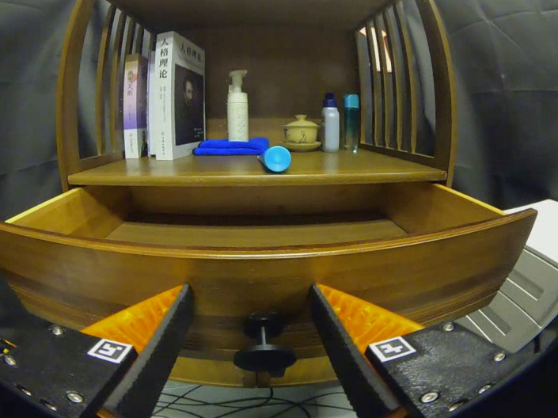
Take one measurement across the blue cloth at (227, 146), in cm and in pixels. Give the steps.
Physical size ≈ 14.2 cm
Edge pixels: (196, 147), (269, 145)
Apparent size = √((269 - 196)² + (147 - 145)²) = 73 px
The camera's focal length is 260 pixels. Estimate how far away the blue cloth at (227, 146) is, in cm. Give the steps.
Distance = focal length × physical size / apparent size = 260 × 14.2 / 73 = 50.6 cm
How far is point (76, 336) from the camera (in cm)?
6.4
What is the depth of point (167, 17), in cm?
46.9
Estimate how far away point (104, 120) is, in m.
0.392
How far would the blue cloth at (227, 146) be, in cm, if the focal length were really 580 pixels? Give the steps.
Distance = focal length × physical size / apparent size = 580 × 14.2 / 73 = 112.8 cm
